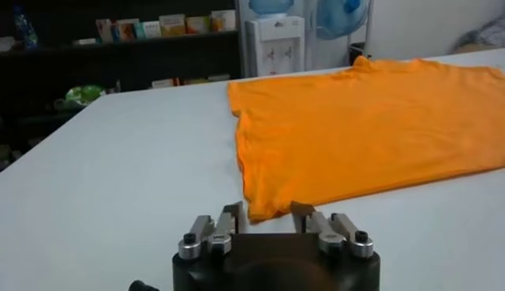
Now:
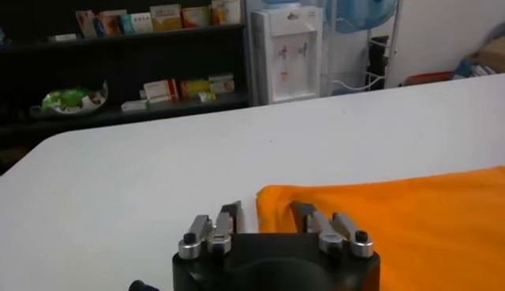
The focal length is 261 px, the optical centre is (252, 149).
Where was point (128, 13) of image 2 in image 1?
[140, 21]
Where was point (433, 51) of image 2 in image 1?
[407, 56]
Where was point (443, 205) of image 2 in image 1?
[320, 108]
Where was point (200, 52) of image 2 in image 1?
[201, 55]
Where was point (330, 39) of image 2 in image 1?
[312, 45]
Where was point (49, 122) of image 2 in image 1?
[70, 113]
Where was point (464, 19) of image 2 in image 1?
[432, 29]
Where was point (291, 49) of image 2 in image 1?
[278, 52]
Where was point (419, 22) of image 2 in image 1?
[393, 31]
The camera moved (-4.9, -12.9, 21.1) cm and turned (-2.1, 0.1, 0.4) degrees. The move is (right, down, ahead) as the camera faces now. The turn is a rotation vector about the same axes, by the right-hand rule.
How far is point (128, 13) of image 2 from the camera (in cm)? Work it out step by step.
Match in image 1: (140, 21)
Lens distortion: small
With the camera's turn undone = (140, 21) rotated by (2.1, -0.1, -0.4) degrees = (136, 10)
Disparity in x = 136 - 128 = 8 px, too small to triangulate
Estimated depth ≈ 135.2 cm
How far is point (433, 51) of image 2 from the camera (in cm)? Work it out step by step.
Match in image 1: (407, 56)
Lens distortion: small
With the camera's turn undone = (407, 56) rotated by (2.1, -0.1, -0.4) degrees = (408, 44)
Disparity in x = 408 - 433 = -25 px
Pixels from centre = 408 - 252 = 156 px
Depth = (focal length * move right - pixels from centre * move ahead) / disparity = (261 * (-4.9) - 156 * 21.1) / (-25) = (-1278.9 - 3291.6) / (-25) = -4570.5 / (-25) = 182.8 cm
